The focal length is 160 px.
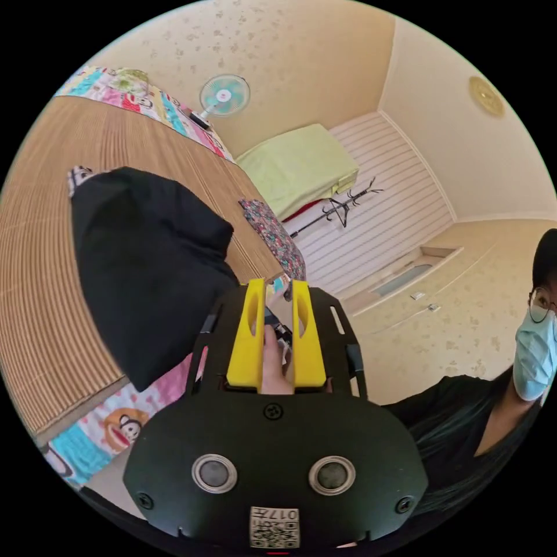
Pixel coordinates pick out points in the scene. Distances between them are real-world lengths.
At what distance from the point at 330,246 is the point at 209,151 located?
1.944 meters

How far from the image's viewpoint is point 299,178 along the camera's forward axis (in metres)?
1.707

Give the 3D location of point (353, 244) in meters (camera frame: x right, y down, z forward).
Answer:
(1.015, -0.546, 2.188)

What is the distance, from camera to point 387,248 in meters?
2.062

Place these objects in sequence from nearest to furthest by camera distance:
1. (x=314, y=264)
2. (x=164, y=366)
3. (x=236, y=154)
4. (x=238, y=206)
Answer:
(x=164, y=366)
(x=238, y=206)
(x=236, y=154)
(x=314, y=264)

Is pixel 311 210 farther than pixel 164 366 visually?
Yes

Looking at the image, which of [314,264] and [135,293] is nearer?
[135,293]

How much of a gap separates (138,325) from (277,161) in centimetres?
216.4

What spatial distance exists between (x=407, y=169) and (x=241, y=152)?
2.408 m

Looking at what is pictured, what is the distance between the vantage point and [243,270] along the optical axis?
17.16 inches

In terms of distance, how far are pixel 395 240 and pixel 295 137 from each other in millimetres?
1957

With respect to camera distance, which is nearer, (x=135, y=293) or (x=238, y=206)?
(x=135, y=293)

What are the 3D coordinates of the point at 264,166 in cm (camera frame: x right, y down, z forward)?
(-22.1, -141.8, 171.1)

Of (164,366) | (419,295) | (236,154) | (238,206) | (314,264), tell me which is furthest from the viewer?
(314,264)

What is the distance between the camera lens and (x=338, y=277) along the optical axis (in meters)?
2.380

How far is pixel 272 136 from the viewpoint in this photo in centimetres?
158.3

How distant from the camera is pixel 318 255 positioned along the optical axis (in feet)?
7.719

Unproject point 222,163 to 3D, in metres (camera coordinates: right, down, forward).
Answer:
(-0.336, -0.666, 0.742)

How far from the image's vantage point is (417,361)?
0.613m

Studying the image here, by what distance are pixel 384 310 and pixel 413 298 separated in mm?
283

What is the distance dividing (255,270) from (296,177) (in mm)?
1732

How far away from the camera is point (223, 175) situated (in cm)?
66.7

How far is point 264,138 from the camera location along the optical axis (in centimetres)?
156.2
